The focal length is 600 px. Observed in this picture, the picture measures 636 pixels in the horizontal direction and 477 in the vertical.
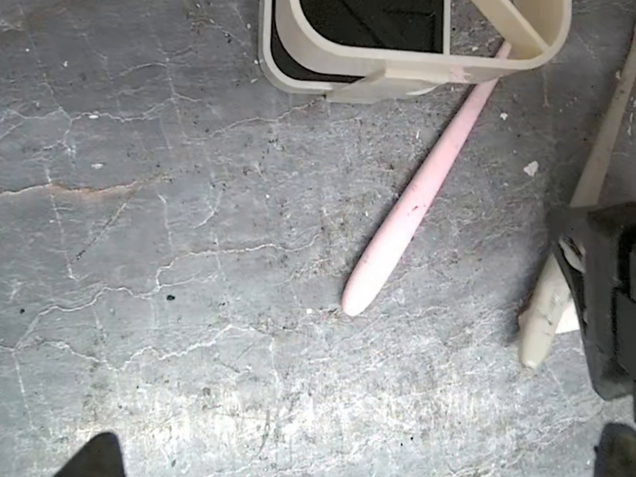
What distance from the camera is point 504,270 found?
288mm

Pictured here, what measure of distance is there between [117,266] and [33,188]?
4.4 cm

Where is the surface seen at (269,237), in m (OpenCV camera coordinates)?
(-0.020, -0.003, 0.267)

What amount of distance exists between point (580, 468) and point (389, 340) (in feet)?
0.382

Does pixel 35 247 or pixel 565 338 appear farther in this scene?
pixel 565 338

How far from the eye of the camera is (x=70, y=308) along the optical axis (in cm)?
25.8

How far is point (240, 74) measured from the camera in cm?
25.6

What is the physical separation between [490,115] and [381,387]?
0.127 metres

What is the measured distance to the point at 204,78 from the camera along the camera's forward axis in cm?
25.4

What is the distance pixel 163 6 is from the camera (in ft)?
0.810

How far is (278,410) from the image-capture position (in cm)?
27.8

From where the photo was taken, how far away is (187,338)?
0.268 m

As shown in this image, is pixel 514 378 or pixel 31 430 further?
pixel 514 378

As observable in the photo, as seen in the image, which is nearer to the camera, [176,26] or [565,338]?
[176,26]

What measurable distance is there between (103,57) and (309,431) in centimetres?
17.3

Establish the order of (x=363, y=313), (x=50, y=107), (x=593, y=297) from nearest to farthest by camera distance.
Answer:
(x=593, y=297), (x=50, y=107), (x=363, y=313)

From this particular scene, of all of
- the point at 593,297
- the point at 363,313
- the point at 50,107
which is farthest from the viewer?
the point at 363,313

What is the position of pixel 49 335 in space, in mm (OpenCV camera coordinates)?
(-105, 33, 258)

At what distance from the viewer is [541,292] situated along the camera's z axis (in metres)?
0.291

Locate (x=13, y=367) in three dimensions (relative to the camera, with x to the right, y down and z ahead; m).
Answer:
(-0.118, 0.044, 0.258)

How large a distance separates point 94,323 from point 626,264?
0.202 meters

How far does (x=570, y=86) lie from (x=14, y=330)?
0.264 meters

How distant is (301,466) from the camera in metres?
0.283
